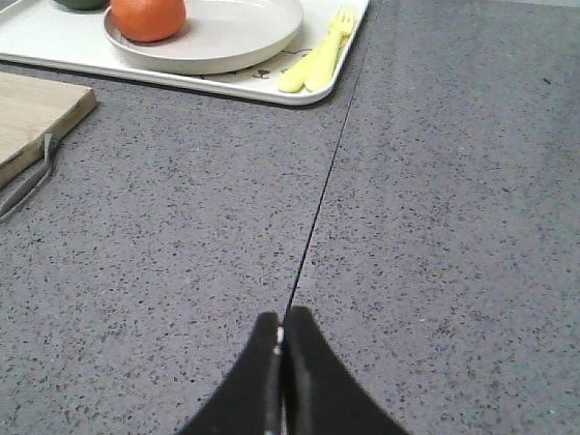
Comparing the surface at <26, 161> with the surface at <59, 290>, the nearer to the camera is the surface at <59, 290>.
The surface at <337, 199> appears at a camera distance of 36 cm.
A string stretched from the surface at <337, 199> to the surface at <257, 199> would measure 6 cm.
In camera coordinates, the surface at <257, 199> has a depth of 36 cm.
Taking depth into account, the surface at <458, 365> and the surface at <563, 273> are 10 cm apart.
